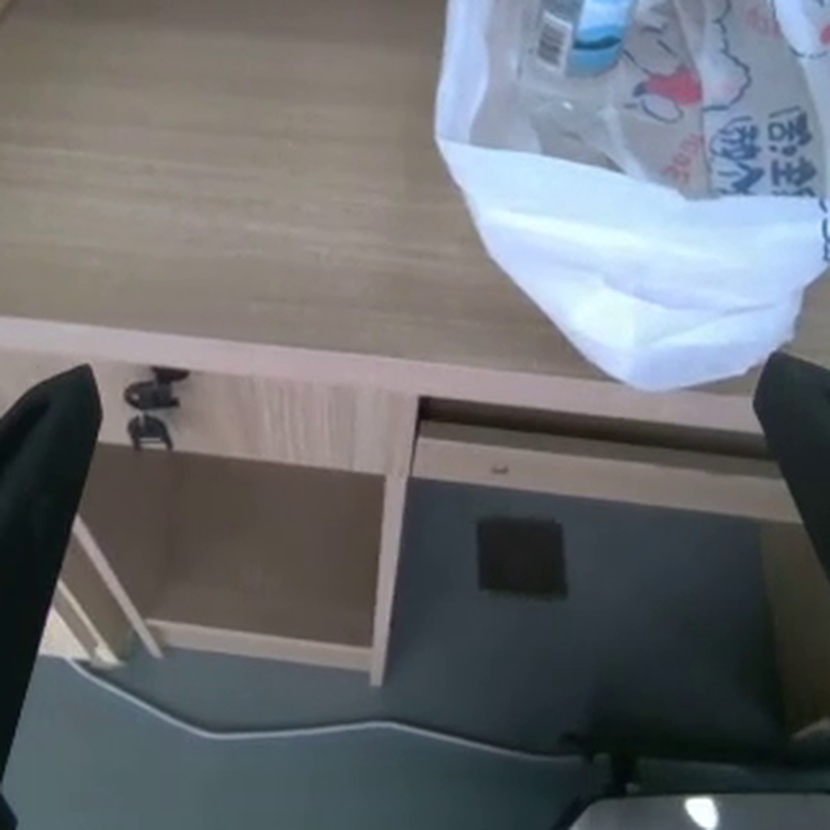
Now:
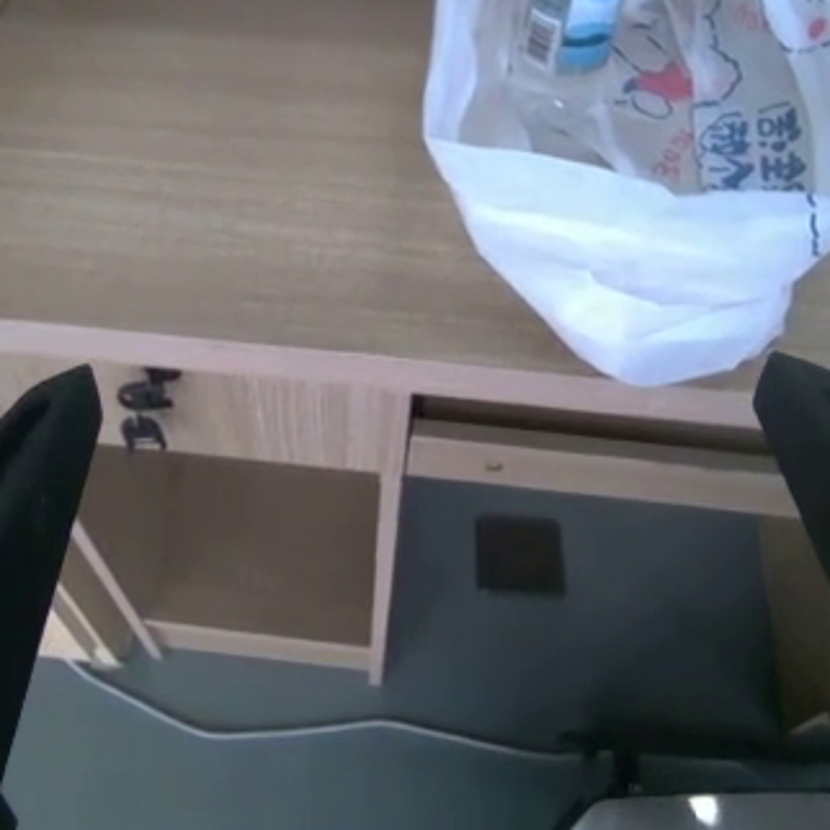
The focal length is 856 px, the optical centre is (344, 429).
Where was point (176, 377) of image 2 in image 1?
[184, 377]
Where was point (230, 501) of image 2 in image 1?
[233, 500]
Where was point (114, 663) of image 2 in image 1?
[115, 662]
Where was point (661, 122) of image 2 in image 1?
[671, 126]
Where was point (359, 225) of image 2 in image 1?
[368, 226]
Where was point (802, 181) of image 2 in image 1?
[813, 186]
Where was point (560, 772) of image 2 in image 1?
[559, 773]
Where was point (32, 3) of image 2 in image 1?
[40, 1]
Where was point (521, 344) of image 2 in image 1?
[531, 347]
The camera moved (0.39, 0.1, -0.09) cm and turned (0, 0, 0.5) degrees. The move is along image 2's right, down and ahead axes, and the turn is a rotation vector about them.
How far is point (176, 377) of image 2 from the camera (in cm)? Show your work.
Same point in image 1: (184, 377)
Lens distortion: small
Corrected for the turn = (184, 377) rotated by (0, 0, -0.5) degrees = (184, 378)
Shift in x = 184 - 176 = 8 px, too small to triangulate
Depth by eye ~ 48.4 cm
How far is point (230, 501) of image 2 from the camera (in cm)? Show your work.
Same point in image 1: (233, 500)
Lens distortion: small
Corrected for the turn = (233, 500) rotated by (0, 0, -0.5) degrees = (234, 501)
Shift in x = 234 - 230 = 4 px, too small to triangulate
Depth by eye ~ 103.6 cm
